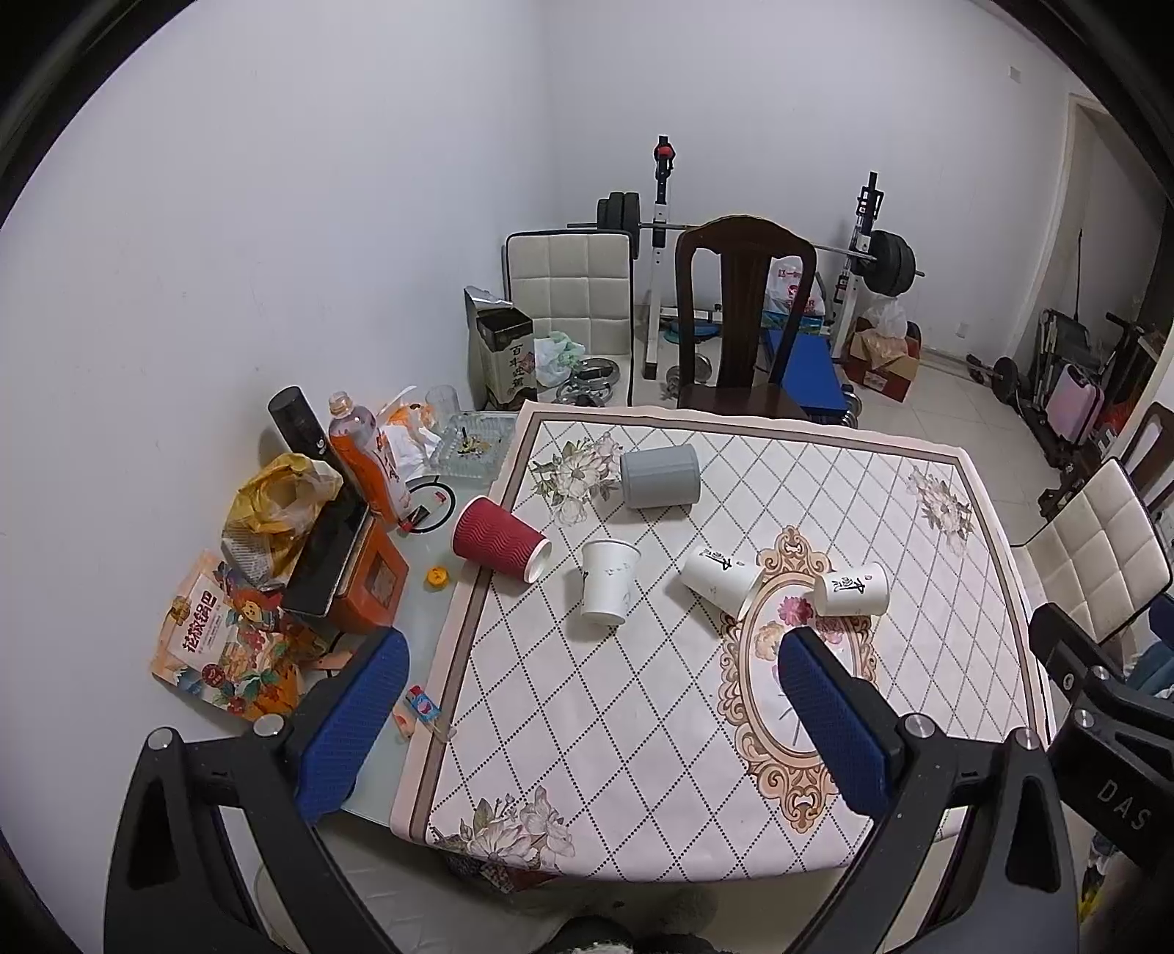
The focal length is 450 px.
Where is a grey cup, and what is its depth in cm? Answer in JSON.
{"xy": [658, 478], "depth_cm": 60.3}
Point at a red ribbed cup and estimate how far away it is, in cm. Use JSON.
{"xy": [499, 539], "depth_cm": 55.2}
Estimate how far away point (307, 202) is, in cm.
47.2
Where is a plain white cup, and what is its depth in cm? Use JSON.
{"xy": [608, 591], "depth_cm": 51.4}
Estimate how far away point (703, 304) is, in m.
2.322
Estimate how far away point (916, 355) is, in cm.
181.6
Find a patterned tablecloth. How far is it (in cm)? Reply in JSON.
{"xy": [624, 720], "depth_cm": 46.6}
